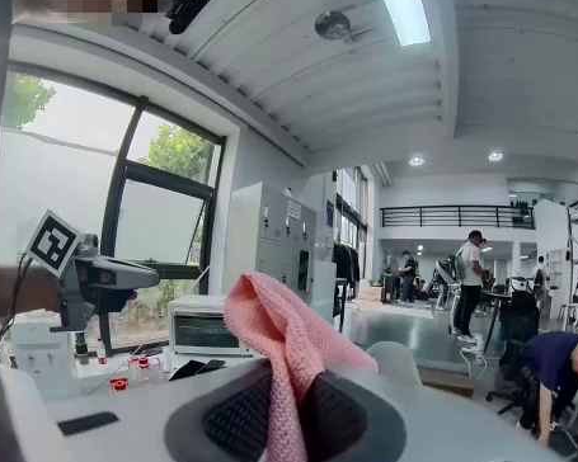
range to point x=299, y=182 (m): 2.75
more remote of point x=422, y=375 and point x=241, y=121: point x=241, y=121
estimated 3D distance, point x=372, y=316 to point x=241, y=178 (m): 3.41
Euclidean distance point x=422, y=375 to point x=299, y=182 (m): 2.78
